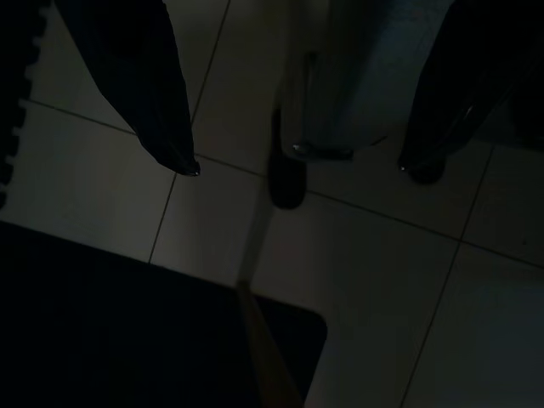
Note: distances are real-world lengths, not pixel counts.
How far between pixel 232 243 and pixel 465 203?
470 millimetres

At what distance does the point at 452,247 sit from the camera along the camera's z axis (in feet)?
2.216

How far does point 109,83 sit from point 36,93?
73.7cm

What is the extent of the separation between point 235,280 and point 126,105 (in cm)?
61.4

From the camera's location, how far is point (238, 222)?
2.154 ft

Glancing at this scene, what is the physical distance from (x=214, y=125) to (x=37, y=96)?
349 mm

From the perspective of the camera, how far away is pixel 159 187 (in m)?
0.651

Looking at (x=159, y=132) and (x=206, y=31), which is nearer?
(x=159, y=132)

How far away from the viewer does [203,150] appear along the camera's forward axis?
2.117 feet

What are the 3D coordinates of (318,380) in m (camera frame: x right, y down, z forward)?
(0.095, 0.354, 0.692)

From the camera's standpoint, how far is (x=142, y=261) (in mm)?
661

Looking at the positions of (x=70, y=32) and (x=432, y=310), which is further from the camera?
(x=432, y=310)

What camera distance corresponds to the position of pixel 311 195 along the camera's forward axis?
653 mm

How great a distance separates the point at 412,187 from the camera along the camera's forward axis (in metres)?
0.660

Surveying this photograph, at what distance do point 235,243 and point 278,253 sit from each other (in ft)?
0.286

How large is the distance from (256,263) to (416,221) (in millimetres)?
330

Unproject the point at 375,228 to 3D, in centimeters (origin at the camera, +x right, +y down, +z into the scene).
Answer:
(20.3, 3.7, 66.4)

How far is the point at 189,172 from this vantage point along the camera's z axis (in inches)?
4.00

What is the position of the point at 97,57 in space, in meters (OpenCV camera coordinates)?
(-0.035, -0.031, 0.067)

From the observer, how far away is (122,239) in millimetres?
661

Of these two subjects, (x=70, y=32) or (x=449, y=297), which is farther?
(x=449, y=297)
